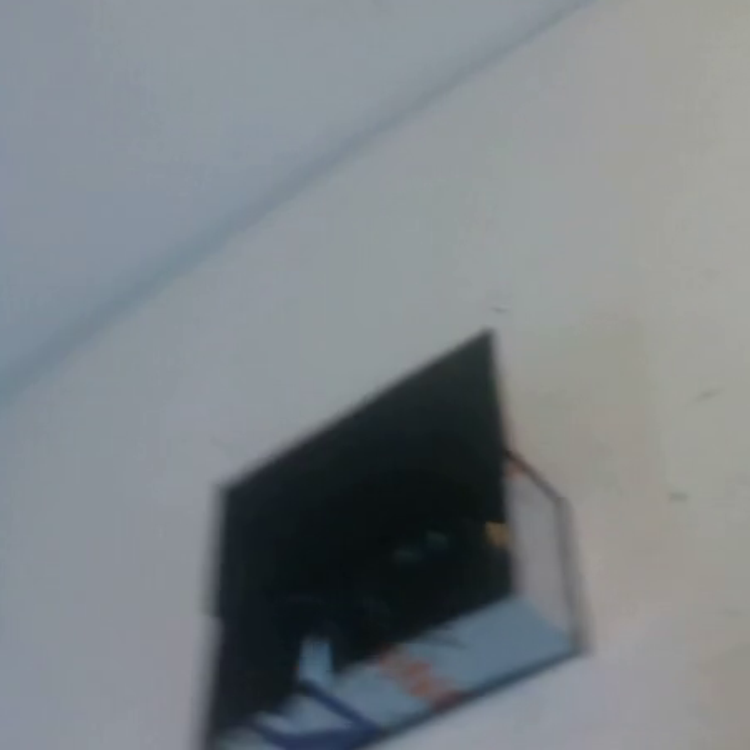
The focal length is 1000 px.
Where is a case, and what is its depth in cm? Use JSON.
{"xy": [355, 469], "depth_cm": 42.6}
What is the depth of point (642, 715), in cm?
31.7
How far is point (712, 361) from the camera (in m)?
0.40
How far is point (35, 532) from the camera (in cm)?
73.5
